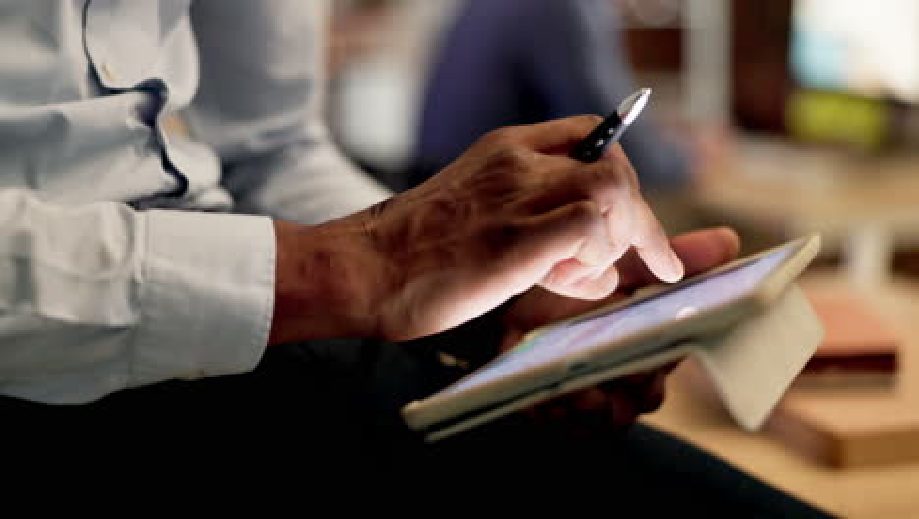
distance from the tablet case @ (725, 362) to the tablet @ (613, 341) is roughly fifty-four millimetres
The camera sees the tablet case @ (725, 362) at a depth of seven hundred eighty-two millimetres.
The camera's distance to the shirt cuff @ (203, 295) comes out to eight hundred fifty-three millimetres.
